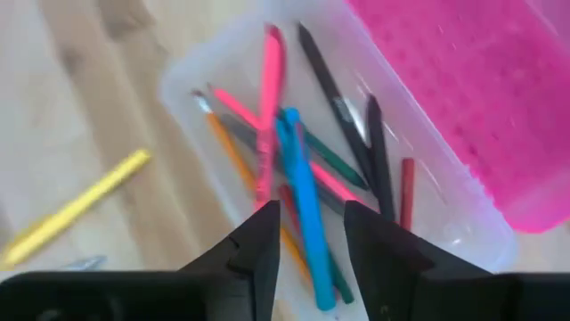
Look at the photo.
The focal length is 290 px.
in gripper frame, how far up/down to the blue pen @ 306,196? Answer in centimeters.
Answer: down by 3.1
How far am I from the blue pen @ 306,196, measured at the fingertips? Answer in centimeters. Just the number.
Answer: 7.9
